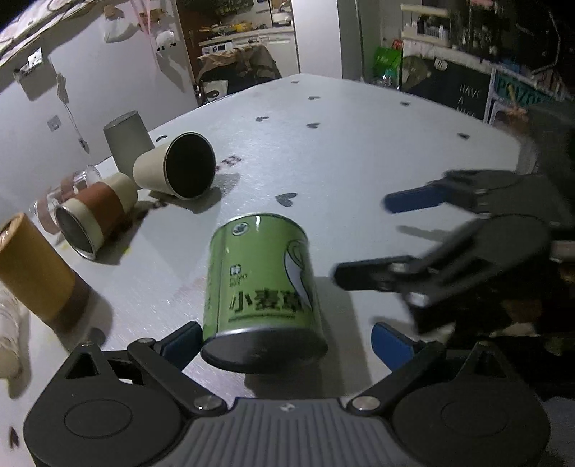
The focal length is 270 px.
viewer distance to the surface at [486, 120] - 1078 millimeters
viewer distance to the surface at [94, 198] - 254 millimeters
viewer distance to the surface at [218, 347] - 126 millimeters
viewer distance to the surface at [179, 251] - 268 millimeters
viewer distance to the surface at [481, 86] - 968 millimeters
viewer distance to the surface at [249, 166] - 356 millimeters
